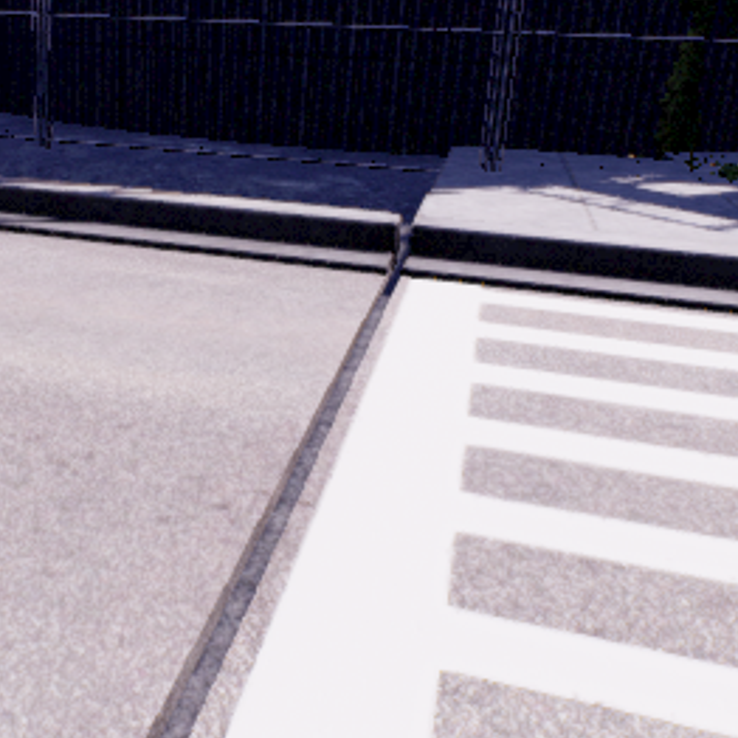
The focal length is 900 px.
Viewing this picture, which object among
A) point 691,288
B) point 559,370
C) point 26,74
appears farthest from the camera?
point 26,74

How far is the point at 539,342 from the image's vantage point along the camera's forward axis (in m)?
5.07

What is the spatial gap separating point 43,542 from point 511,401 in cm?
225

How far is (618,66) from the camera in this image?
11.3 m

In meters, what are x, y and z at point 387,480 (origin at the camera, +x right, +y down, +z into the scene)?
(0.04, 0.39, 3.38)

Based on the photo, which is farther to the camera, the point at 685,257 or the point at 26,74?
the point at 26,74

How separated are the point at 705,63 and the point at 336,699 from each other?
11231mm

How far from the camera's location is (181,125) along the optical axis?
11.6 metres

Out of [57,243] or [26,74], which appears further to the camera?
[26,74]

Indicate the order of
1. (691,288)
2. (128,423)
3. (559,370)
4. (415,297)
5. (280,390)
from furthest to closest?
(691,288), (415,297), (559,370), (280,390), (128,423)

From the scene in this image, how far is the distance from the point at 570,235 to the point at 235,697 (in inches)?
189

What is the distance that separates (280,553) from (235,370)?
1545 mm

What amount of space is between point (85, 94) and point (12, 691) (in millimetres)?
11400

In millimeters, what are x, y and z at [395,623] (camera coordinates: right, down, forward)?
(52, 689, 2589)

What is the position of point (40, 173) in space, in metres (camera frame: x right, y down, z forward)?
(-3.29, -1.97, 8.50)

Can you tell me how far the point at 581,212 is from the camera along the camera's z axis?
24.3 ft

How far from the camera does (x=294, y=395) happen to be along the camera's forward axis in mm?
4017

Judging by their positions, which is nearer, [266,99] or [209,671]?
[209,671]

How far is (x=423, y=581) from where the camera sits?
2.80 metres

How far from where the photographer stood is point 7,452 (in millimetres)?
3213

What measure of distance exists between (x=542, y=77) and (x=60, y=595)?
33.0 feet

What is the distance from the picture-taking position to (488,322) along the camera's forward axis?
17.5 ft

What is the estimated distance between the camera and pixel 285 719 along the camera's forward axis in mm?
2185
